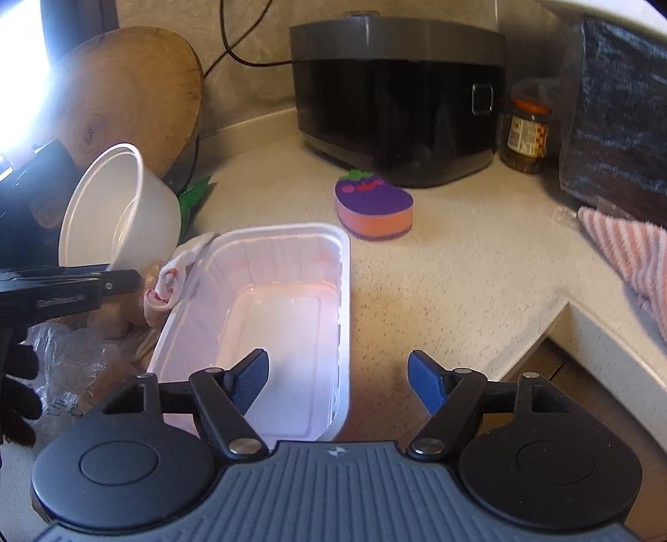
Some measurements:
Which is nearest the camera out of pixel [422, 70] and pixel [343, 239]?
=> pixel [343, 239]
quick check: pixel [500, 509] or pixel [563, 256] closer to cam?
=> pixel [500, 509]
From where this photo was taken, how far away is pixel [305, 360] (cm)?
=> 21.7 cm
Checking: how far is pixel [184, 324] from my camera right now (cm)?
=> 17.7 cm
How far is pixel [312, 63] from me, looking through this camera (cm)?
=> 35.5 cm
